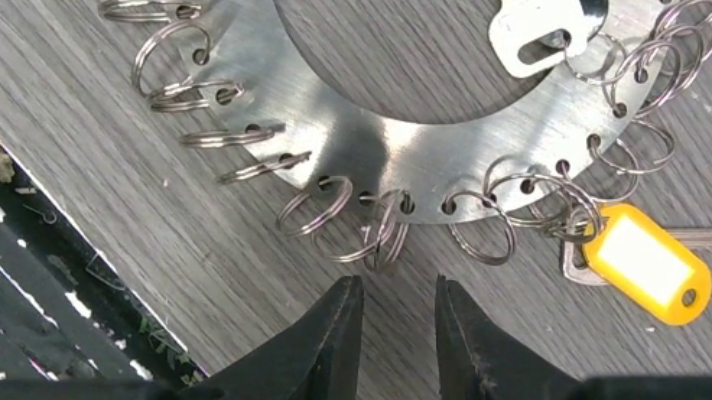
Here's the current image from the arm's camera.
1. If this picture were projected onto a screen, which side would the silver key near (536,10) be on for the audience in front: right or left?
(1) left (2) right
2
2. To get rid of the yellow-tagged key near (636,256) with a single half-width crop, which side should I cut away, right or left?
(1) left (2) right
2
